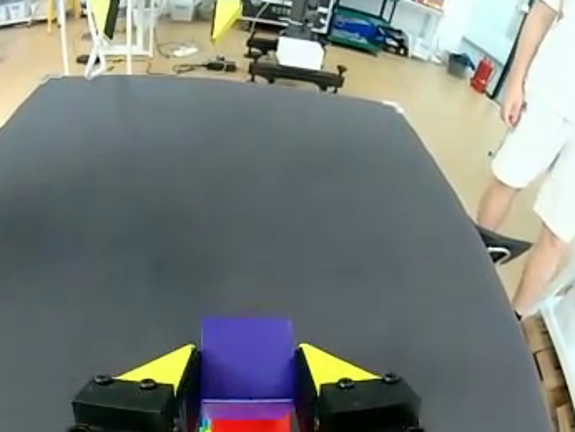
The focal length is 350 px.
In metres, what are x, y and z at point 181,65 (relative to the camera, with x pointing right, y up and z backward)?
(-0.818, 1.203, -2.524)

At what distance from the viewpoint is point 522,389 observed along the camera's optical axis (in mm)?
267

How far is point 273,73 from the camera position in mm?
2294

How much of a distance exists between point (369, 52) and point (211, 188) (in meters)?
4.011

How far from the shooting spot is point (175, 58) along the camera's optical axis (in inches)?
102.31

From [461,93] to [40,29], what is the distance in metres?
4.928

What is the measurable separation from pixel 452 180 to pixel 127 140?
2.125 metres

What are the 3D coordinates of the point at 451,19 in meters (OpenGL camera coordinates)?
(2.311, 2.709, -3.927)

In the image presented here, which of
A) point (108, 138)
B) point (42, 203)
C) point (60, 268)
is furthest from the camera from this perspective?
point (108, 138)

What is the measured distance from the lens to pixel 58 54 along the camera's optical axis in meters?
2.409

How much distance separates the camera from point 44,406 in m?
0.180

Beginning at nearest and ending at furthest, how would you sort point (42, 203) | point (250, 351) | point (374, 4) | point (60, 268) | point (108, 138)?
1. point (250, 351)
2. point (60, 268)
3. point (42, 203)
4. point (108, 138)
5. point (374, 4)

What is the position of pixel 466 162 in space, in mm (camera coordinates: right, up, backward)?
(1319, 398, -2333)

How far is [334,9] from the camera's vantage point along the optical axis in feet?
11.283

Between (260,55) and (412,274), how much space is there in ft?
9.363

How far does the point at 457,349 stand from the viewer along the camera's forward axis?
0.293 m

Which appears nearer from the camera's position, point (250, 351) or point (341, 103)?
point (250, 351)

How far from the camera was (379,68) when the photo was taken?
337.1 cm

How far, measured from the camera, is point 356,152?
0.500m

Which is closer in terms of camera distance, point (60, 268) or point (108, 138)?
point (60, 268)

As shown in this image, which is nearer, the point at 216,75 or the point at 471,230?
the point at 471,230

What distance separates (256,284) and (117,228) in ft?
0.480

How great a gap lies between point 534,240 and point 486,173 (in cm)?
65.5
